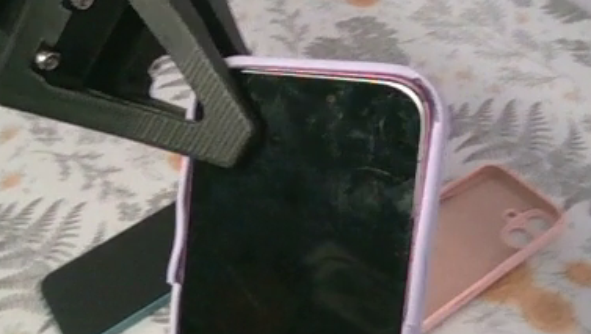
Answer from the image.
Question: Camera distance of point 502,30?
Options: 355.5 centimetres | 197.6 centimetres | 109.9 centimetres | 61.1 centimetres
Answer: 61.1 centimetres

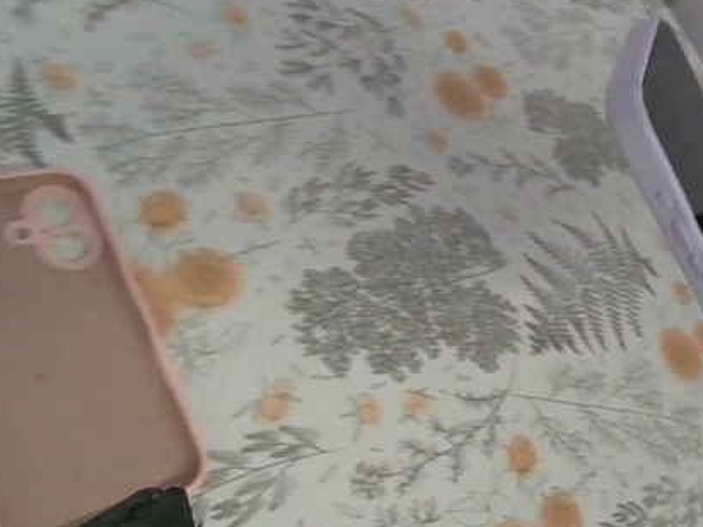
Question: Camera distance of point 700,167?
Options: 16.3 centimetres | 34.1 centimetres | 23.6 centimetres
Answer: 23.6 centimetres

